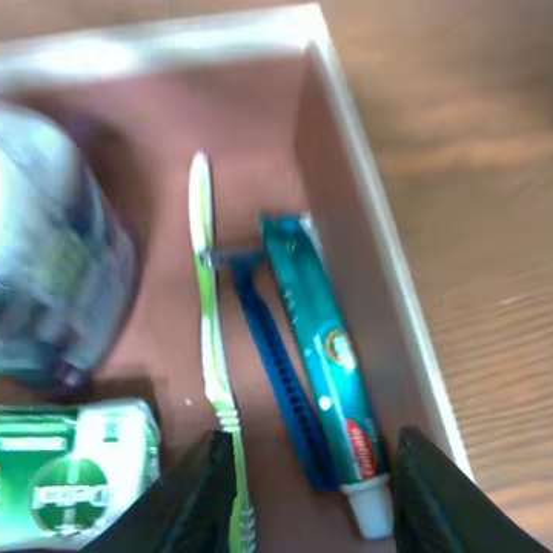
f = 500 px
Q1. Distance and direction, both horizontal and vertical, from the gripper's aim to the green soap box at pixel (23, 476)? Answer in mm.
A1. Jog 99 millimeters to the left and 69 millimeters down.

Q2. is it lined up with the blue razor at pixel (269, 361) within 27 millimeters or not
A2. No

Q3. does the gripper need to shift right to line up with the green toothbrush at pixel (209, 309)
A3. No

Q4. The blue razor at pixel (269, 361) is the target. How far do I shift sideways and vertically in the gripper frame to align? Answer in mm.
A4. The in-plane displacement from the gripper axis to the blue razor at pixel (269, 361) amounts to 14 millimeters to the left and 61 millimeters down.

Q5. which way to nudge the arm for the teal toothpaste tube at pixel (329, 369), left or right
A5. Should be right.

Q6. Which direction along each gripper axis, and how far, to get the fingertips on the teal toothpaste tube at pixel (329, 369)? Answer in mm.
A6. The fingertips will meet the teal toothpaste tube at pixel (329, 369) after a gripper-frame move of 12 millimeters to the right, 56 millimeters down and 102 millimeters forward.

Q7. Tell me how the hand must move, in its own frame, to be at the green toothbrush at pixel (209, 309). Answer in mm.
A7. Using the gripper's own axes, the move from the fingertips to the green toothbrush at pixel (209, 309) is 42 millimeters to the left, 43 millimeters down and 130 millimeters forward.

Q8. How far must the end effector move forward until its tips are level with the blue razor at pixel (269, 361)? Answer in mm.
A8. 115 millimeters ahead.

